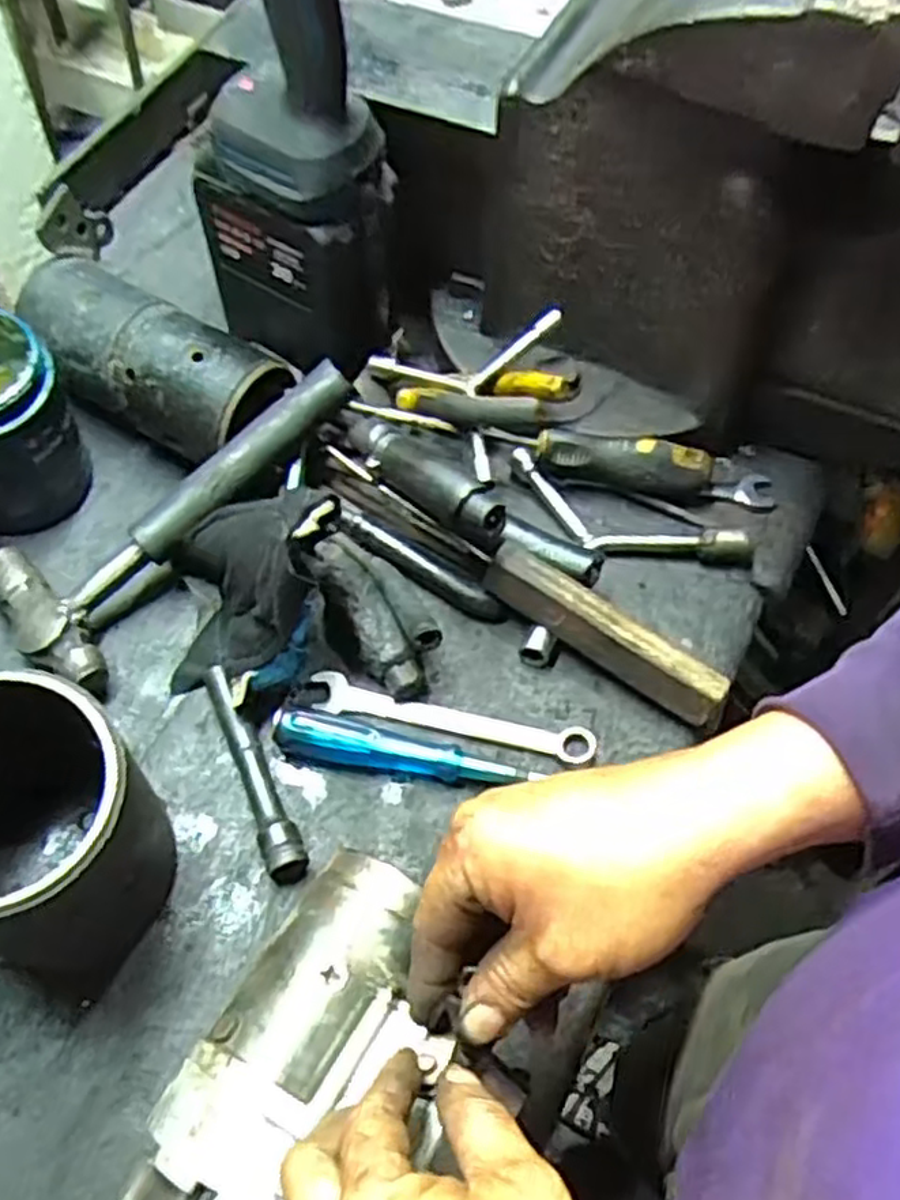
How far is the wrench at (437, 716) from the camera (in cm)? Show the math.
Opposite edges: (310, 679), (597, 744)
True size across the view: about 17.0 cm
Size in pixels = sqrt((597 - 310)^2 + (744 - 679)^2) = 294 px
Focal length: about 880 px
Distance from the camera = focal length * true size / size in pixels = 880 * 17.0 / 294 = 50.9 cm
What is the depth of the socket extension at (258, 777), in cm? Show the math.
Opposite edges: (213, 669), (295, 884)
True size across the view: about 12.9 cm
Size in pixels = sqrt((295 - 213)^2 + (884 - 669)^2) = 230 px
Distance from the camera = focal length * true size / size in pixels = 880 * 12.9 / 230 = 49.4 cm
